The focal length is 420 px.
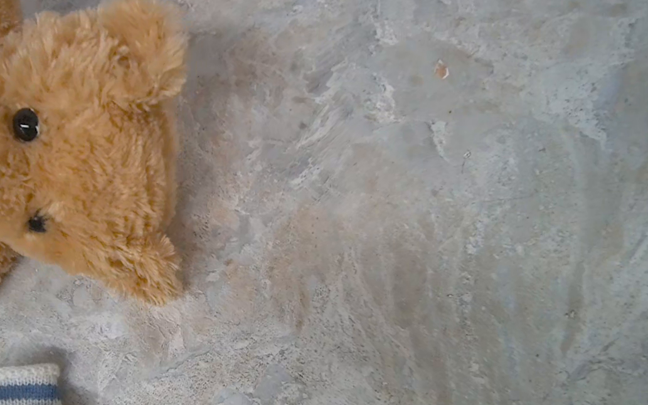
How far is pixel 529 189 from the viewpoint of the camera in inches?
10.43

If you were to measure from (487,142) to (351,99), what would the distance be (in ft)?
0.266

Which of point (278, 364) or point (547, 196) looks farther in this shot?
point (547, 196)

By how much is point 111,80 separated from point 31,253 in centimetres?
8.8

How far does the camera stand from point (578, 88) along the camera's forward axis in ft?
0.945

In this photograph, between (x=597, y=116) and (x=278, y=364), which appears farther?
(x=597, y=116)

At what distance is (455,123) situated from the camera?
0.281m

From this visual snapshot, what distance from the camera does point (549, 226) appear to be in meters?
0.257

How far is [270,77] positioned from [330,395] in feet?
0.632

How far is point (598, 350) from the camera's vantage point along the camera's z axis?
0.762 feet

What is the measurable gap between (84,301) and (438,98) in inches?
9.67

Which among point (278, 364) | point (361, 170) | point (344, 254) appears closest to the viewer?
point (278, 364)

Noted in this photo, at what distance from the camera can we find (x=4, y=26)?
20.8 centimetres

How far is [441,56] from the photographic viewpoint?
298 millimetres

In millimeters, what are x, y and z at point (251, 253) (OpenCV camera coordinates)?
(-45, 30, 249)

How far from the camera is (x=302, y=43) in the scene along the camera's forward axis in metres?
0.305

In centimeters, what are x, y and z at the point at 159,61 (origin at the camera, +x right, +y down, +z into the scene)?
(-7.5, -5.8, 19.1)

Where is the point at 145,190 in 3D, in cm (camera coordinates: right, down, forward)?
(-8.6, -0.5, 19.4)

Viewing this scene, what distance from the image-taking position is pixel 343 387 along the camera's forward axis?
0.726ft

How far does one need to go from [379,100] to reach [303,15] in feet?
0.263

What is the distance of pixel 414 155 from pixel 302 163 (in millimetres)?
66

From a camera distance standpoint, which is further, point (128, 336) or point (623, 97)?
point (623, 97)

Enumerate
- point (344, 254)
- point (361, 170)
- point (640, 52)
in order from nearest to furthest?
point (344, 254), point (361, 170), point (640, 52)
